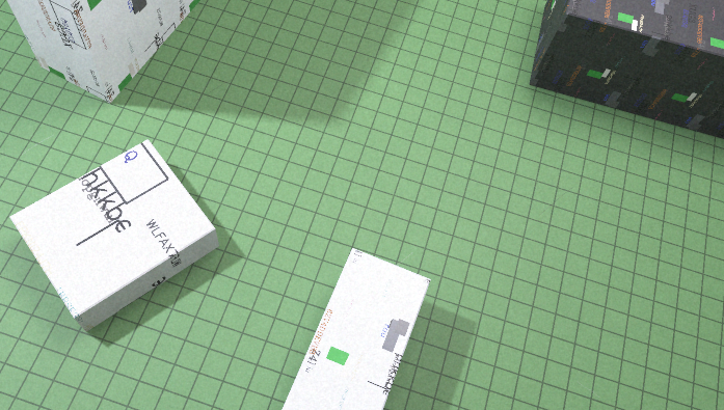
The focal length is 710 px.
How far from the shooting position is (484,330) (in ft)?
1.35

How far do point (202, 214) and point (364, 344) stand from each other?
118 millimetres

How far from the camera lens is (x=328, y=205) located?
0.44 meters

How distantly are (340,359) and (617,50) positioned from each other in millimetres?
258

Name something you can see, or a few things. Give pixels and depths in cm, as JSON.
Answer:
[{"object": "box", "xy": [115, 234], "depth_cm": 38.9}]

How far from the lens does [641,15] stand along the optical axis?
43.2 cm

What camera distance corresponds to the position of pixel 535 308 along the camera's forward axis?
1.384 feet

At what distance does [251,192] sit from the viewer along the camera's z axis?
0.44 meters

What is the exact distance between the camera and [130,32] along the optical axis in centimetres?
43.6

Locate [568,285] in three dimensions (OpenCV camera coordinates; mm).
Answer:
(125, 49, 430)

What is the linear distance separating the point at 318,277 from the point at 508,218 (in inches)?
4.96

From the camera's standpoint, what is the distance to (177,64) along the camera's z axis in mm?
474

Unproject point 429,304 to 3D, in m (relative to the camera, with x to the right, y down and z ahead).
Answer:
(0.040, 0.058, 0.417)

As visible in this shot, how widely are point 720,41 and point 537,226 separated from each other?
0.513 feet

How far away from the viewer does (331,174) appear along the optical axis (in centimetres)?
44.8
